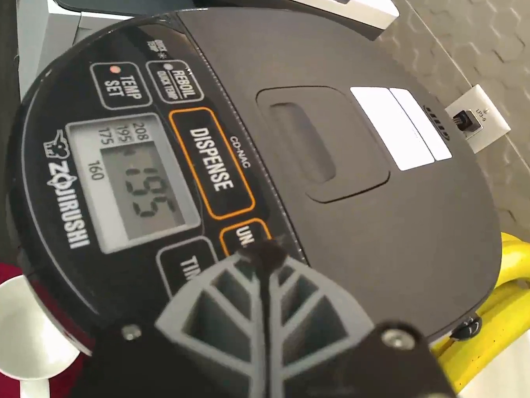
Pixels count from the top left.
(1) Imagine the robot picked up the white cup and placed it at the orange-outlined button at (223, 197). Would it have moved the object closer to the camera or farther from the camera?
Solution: Closer.
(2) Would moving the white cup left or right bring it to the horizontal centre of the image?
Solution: Right.
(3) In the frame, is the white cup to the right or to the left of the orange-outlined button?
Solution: Left.
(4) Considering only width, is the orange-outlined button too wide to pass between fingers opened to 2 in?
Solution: No.
